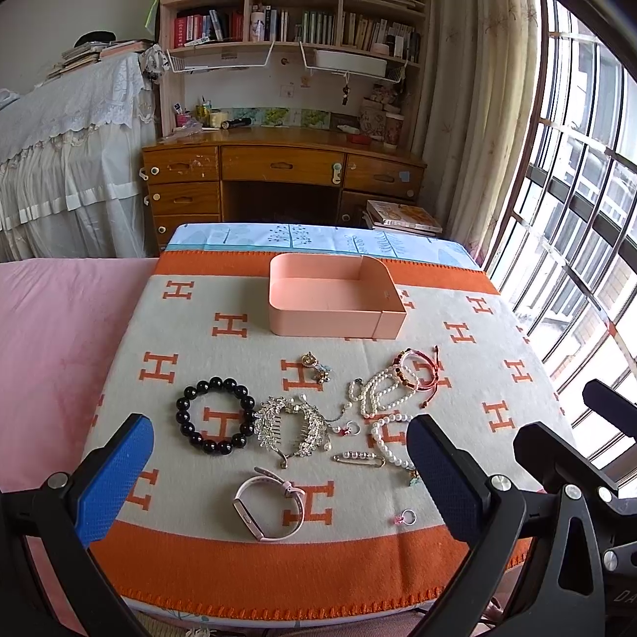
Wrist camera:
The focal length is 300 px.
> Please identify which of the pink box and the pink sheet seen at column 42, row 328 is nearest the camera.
The pink box.
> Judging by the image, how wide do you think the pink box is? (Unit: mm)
About 189 millimetres.
